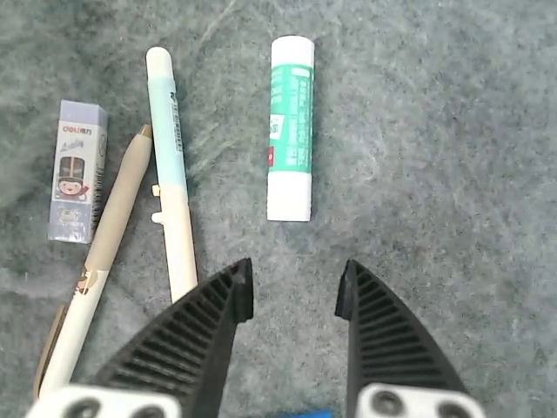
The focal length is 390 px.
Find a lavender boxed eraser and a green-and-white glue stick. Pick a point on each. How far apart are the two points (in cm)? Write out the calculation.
Lavender boxed eraser: pixel (77, 169), depth: about 17.1 cm
Green-and-white glue stick: pixel (291, 128), depth: about 17.7 cm
Gap in the image plane: about 9.5 cm
Depth gap = 17.7 - 17.1 = 0.6 cm
Distance = sqrt(gap in the image plane^2 + depth gap^2) = sqrt(9.5^2 + 0.6^2) = 9.5 cm
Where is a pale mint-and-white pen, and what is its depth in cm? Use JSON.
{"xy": [171, 165], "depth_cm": 17.9}
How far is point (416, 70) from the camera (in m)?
0.20
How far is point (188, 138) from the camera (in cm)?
18.7
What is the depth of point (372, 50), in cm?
19.7
